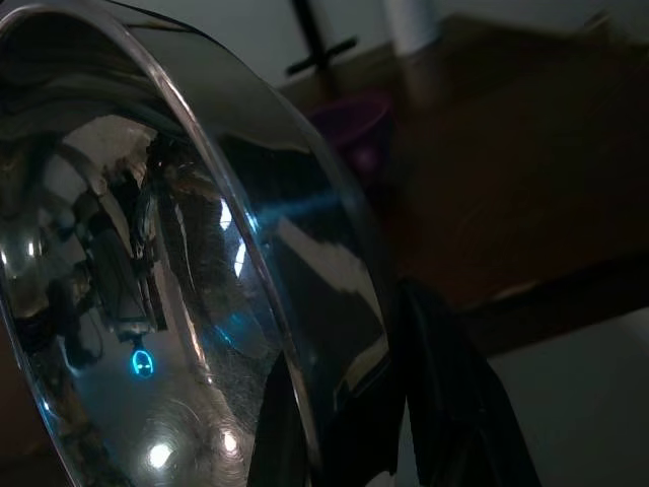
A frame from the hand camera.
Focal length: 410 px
lens-to-surface at [82, 109] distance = 135 mm.
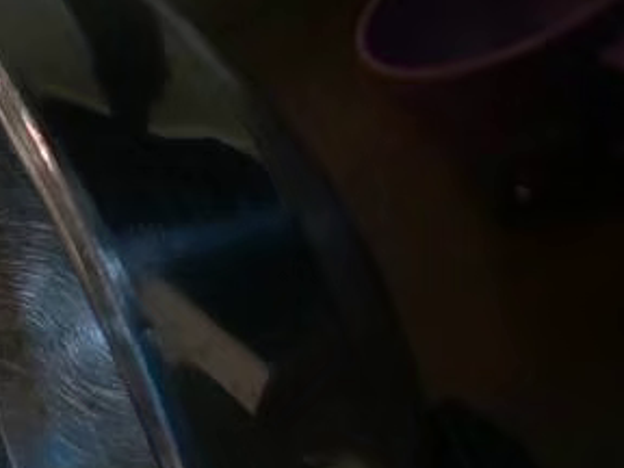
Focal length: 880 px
lens-to-surface at [614, 373] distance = 238 mm.
